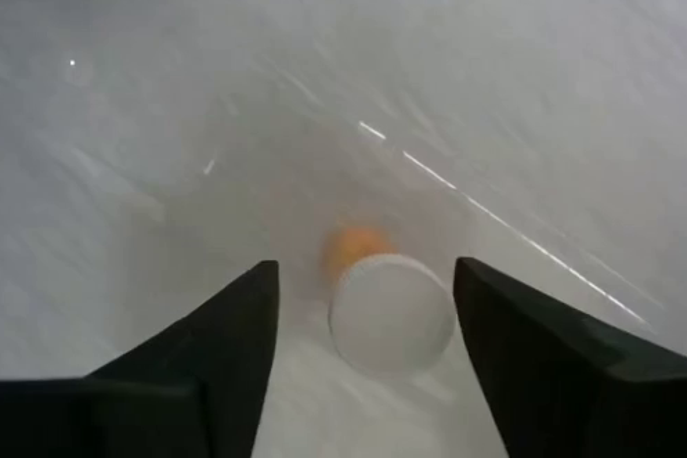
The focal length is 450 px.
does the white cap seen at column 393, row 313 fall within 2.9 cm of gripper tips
Yes

